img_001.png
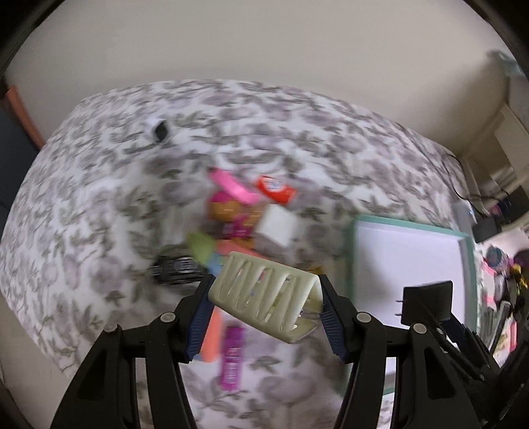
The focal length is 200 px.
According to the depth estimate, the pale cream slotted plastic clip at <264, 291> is 9.0 cm from the camera.
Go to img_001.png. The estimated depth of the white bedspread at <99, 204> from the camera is 25.1 cm.
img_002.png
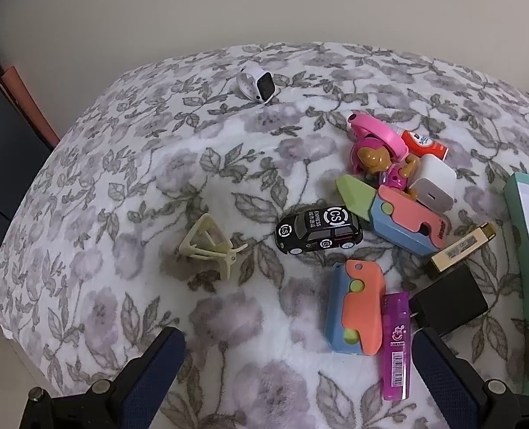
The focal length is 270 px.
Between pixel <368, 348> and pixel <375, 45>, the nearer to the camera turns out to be pixel <368, 348>.
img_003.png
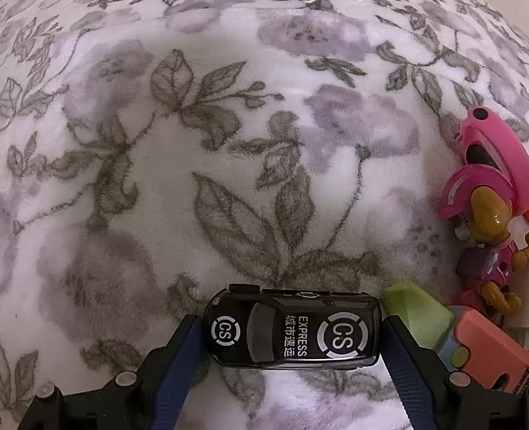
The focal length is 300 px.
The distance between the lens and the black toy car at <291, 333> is 9.7 cm.
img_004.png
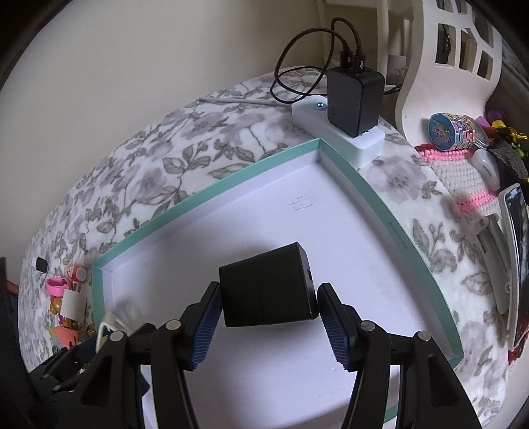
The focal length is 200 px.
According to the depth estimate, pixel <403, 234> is 12.8 cm from the camera.
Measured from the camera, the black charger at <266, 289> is 10.4 cm away.
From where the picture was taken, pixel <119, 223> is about 23.2 cm away.
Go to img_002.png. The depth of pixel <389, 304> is 16.3 cm.
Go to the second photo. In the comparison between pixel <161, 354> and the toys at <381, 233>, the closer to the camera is pixel <161, 354>.
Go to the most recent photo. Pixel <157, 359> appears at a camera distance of 5.3 cm.
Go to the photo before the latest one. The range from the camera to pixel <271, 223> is 13.3 cm.
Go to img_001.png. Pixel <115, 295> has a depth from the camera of 20.4 cm.
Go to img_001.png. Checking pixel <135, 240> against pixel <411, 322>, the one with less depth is pixel <411, 322>.
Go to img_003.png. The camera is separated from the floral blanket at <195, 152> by 14.1 cm.
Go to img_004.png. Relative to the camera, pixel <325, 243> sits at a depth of 16.3 cm.
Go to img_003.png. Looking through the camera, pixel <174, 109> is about 14.8 cm away.
